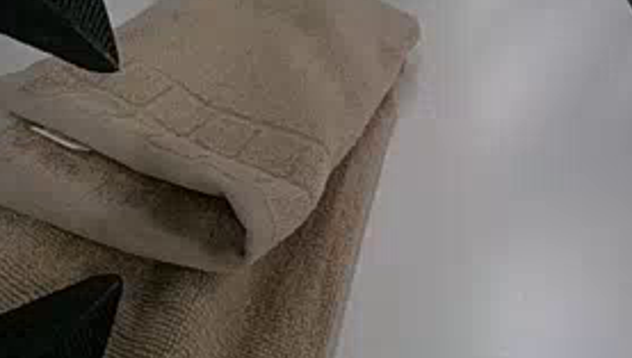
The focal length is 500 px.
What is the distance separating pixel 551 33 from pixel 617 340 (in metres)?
0.398

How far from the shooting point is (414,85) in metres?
0.390

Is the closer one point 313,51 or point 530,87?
point 313,51

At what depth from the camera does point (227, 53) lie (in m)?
0.299

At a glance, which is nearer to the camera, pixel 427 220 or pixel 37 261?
pixel 37 261

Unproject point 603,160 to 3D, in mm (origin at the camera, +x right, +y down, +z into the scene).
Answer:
(240, -15, 416)

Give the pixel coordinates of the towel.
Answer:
[272, 46]

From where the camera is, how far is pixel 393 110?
1.108 feet

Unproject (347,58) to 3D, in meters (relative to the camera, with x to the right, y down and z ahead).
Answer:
(0.020, -0.078, 0.320)

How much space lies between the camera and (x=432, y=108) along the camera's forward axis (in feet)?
1.240

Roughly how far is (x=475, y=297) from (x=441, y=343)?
1.58 inches

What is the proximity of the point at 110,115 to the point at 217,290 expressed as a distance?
0.102m

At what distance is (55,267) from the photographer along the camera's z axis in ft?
0.629

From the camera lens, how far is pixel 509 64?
0.475 meters

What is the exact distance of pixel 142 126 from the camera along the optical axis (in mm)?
237

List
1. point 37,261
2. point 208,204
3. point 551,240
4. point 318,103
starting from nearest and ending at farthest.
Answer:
point 37,261
point 208,204
point 318,103
point 551,240

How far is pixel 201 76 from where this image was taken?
28.0cm

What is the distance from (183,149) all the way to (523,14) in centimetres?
49.7
